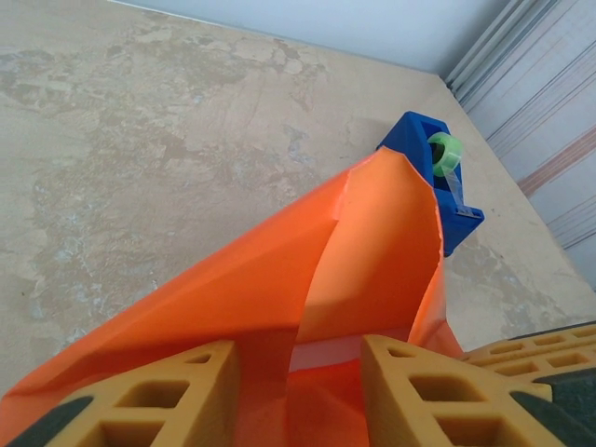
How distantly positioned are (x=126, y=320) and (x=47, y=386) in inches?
0.99

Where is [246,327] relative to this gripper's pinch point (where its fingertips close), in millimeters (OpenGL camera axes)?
(-12, 9, 6)

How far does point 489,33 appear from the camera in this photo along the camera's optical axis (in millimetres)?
661

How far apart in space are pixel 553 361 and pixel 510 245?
0.422 metres

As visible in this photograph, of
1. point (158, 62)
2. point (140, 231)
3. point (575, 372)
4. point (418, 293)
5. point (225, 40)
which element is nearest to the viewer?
point (575, 372)

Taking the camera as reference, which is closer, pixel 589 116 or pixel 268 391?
pixel 268 391

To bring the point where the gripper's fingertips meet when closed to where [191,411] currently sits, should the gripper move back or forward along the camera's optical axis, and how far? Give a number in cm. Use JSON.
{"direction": "back", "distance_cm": 3.3}

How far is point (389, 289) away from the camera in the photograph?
0.106 metres

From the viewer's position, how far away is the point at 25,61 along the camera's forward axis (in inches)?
12.67

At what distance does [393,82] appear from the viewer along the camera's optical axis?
59.2 centimetres

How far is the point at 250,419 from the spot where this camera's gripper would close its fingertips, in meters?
0.025

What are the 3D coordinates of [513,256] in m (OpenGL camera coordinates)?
(0.276, -0.045, -0.452)

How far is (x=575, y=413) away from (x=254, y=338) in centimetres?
7.2

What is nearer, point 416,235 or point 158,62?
point 416,235

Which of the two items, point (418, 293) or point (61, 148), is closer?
point (418, 293)

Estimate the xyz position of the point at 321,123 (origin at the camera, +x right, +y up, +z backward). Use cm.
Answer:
(3.4, 12.0, -44.8)

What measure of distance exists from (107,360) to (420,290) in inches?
3.37

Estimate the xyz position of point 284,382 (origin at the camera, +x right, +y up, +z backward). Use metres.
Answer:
(-0.003, -0.044, -0.099)

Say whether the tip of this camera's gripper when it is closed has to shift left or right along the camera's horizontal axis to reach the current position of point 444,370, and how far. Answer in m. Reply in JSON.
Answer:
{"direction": "right", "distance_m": 0.029}

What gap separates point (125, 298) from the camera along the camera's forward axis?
0.244m

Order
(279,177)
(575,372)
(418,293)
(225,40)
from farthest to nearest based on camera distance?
(225,40) > (279,177) > (418,293) > (575,372)

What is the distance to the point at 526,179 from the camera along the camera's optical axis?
24.65 inches

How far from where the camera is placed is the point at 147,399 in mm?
73

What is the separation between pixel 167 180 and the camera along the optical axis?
31.1 centimetres

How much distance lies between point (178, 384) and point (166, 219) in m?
0.235

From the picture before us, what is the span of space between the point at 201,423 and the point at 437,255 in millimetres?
75

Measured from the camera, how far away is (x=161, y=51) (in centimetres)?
40.4
